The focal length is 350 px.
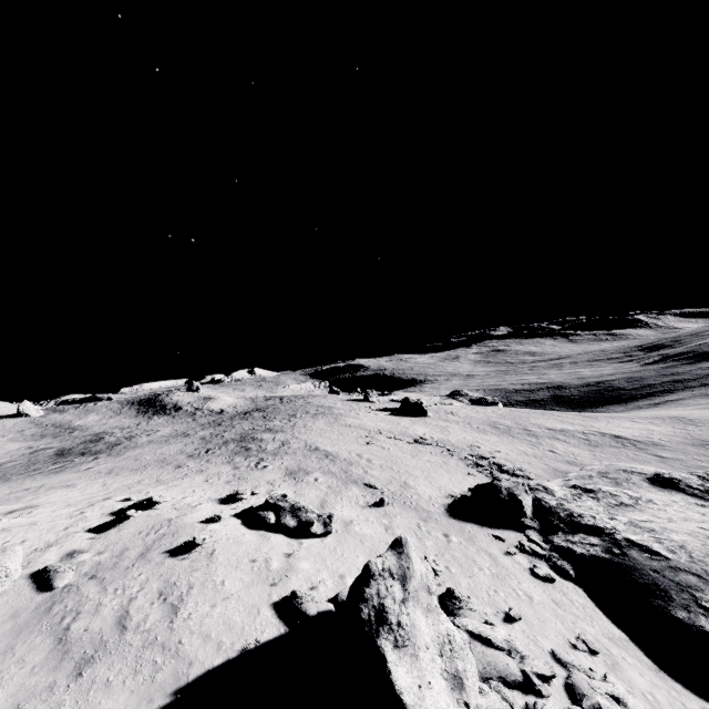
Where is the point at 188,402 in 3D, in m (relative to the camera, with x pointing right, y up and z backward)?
(-34.51, -10.04, -73.88)

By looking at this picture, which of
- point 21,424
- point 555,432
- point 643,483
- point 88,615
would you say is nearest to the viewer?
point 88,615

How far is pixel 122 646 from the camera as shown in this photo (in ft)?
26.6

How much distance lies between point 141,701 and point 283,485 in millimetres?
13103

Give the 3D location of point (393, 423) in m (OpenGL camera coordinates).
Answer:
(5.05, -8.89, -45.50)

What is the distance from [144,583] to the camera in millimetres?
9992

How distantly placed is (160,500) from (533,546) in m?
17.1

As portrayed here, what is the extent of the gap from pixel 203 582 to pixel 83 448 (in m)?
42.2

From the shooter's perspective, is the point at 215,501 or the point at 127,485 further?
the point at 127,485

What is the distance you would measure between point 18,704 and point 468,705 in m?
9.22

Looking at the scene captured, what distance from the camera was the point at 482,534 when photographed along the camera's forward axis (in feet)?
58.6

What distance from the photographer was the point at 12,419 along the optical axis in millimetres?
65188

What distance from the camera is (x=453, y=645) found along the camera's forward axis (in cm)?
906

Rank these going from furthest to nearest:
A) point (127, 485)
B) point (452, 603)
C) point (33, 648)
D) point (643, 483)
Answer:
point (643, 483) → point (127, 485) → point (452, 603) → point (33, 648)

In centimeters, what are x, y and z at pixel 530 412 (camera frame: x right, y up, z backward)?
(3120, -1034, -6300)

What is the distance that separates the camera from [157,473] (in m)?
23.4

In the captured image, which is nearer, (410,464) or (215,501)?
(215,501)

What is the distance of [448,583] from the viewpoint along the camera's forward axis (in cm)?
1302

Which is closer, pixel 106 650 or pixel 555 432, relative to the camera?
pixel 106 650

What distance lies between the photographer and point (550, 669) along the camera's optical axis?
31.6ft

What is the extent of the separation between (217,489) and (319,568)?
952 cm

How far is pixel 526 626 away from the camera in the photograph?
1159 centimetres

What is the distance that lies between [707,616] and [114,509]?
22.3 metres
